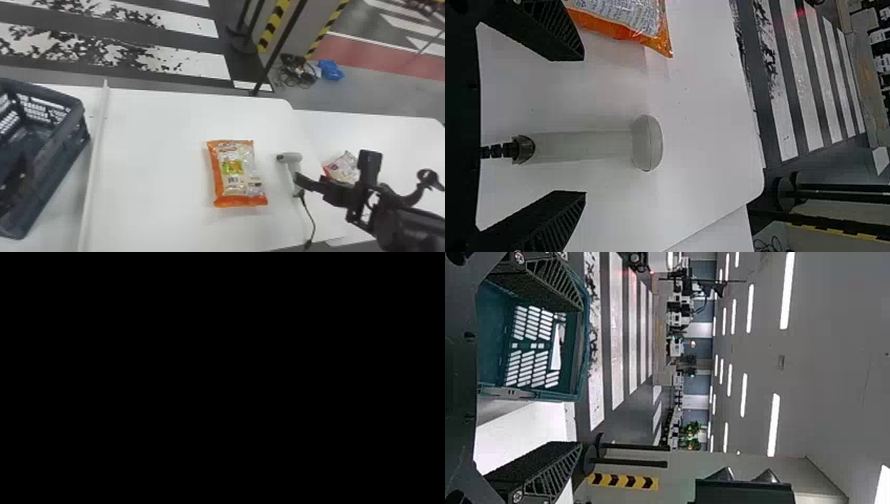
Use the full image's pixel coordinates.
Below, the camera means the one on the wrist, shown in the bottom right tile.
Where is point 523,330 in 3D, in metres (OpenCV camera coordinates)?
(-0.273, -0.088, 0.427)

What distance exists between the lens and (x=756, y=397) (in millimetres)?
5386

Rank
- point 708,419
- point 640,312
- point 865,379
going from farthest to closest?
point 708,419 → point 640,312 → point 865,379

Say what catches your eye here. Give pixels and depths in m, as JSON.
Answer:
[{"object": "grey ceiling", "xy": [833, 357], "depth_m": 2.542}]

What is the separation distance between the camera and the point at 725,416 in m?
8.961

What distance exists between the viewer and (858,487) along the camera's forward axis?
211.5 cm

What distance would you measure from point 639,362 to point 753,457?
2955 millimetres

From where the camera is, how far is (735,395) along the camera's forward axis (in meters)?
7.418

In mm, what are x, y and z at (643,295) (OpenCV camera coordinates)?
(-548, -1804, 5035)

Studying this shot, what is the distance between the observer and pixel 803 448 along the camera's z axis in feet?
10.180

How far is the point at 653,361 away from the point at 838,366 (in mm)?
4936

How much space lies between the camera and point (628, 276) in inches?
150.53

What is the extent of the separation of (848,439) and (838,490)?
0.554m

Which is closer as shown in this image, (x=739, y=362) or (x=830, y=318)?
(x=830, y=318)

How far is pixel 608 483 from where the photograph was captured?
248.7 cm

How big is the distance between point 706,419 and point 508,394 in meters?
13.217

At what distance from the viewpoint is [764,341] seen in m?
4.923

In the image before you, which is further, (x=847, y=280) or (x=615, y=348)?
(x=615, y=348)
